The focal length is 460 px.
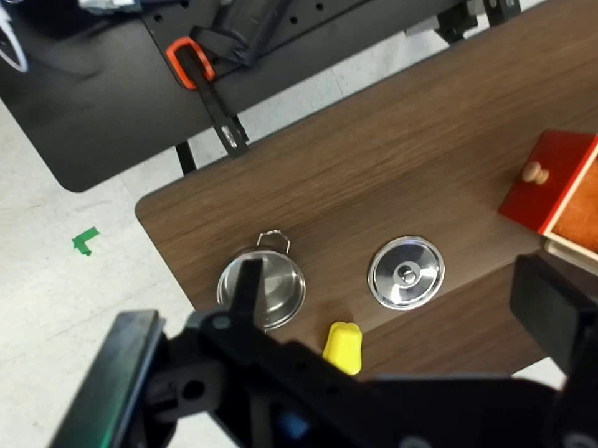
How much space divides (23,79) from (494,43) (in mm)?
480

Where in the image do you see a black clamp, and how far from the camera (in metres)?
(226, 133), 0.410 metres

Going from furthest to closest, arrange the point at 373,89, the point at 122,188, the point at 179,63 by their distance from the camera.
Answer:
the point at 122,188
the point at 373,89
the point at 179,63

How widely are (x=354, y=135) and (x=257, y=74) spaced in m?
0.148

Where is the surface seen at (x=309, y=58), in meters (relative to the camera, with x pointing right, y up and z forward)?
(0.010, 0.155, 0.427)

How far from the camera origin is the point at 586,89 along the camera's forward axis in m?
0.541

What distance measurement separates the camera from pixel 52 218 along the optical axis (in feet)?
4.017

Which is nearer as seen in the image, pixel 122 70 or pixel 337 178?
pixel 122 70

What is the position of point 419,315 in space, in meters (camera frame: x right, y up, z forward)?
(0.161, -0.123, 0.605)

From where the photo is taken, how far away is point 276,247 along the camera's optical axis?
0.555m

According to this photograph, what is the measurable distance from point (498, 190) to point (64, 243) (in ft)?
3.663

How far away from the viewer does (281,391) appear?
8.5 centimetres

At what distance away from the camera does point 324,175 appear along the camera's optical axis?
1.760 feet

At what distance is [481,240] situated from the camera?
0.583m

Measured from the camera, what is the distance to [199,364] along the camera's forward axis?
4.36 inches

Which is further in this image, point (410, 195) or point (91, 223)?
point (91, 223)

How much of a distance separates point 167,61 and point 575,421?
1.368 feet

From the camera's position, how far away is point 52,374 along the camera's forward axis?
1.357 m
